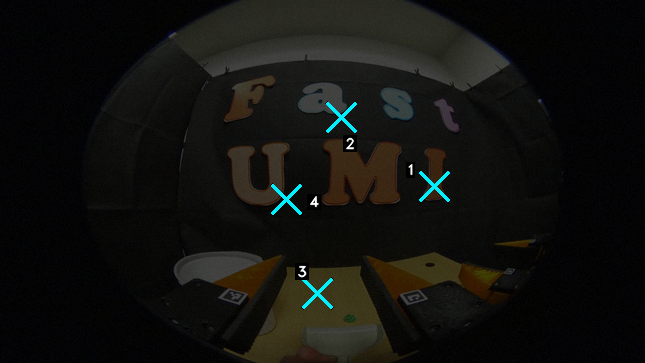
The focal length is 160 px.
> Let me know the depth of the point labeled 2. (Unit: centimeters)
74.1 centimeters
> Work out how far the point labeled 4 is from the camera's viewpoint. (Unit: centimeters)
72.1 centimeters
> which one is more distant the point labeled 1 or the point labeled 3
the point labeled 1
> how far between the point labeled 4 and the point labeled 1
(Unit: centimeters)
78.9 centimeters
